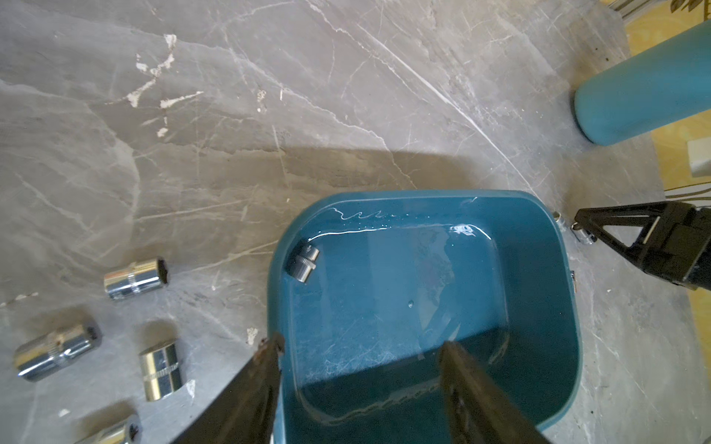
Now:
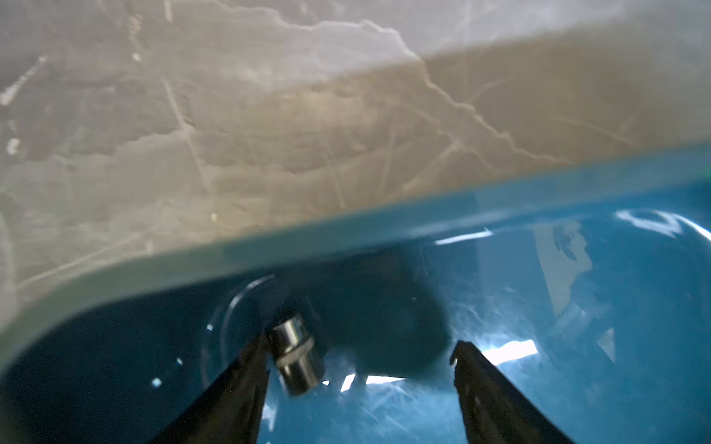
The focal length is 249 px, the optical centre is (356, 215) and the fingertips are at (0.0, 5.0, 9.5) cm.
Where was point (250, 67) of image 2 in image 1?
[318, 133]
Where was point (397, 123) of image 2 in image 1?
[380, 176]
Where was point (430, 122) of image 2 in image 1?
[393, 179]
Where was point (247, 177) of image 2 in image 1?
[309, 184]
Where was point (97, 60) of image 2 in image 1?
[235, 104]
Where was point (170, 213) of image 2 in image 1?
[262, 193]
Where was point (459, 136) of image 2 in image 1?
[403, 187]
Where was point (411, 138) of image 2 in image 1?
[385, 183]
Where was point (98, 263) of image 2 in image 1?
[206, 213]
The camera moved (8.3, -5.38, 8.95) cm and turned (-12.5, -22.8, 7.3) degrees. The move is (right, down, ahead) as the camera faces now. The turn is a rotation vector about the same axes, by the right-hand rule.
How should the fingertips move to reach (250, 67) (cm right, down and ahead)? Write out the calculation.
In image 1: (318, 133)
Lens distortion: small
With the camera's turn undone = (318, 133) rotated by (12.5, 22.8, -7.3) degrees = (405, 65)
Shift in x = 405 - 250 = 155 px
Pixels from centre = 405 - 356 = 49 px
Depth = (focal length · move right - pixels from centre · move ahead) / shift = (249 · 8.3 - 49 · 8.95) / 155 = (2066.7 - 438.55) / 155 = 1628.15 / 155 = 10.5 cm
Right of the camera ≈ -4.5 cm
Down from the camera ≈ -5.8 cm
From the fingertips = (right, down, depth) - fingertips = (-4.5, -5.8, 10.5) - (0.0, 5.0, 9.5) = (-4.5, -10.8, 1.0) cm
Between the fingers? no
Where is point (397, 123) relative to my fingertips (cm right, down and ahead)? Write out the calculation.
In image 1: (380, 176)
Lens distortion: small
With the camera's turn undone = (380, 176) rotated by (12.5, 22.8, -7.3) degrees = (485, 97)
Shift in x = 485 - 397 = 88 px
Pixels from centre = 485 - 356 = 129 px
Depth = (focal length · move right - pixels from centre · move ahead) / shift = (249 · 8.3 - 129 · 8.95) / 88 = (2066.7 - 1154.55) / 88 = 912.15 / 88 = 10.4 cm
Right of the camera ≈ 1.7 cm
Down from the camera ≈ -3.6 cm
From the fingertips = (right, down, depth) - fingertips = (1.7, -3.6, 10.4) - (0.0, 5.0, 9.5) = (1.7, -8.6, 0.9) cm
Between the fingers? no
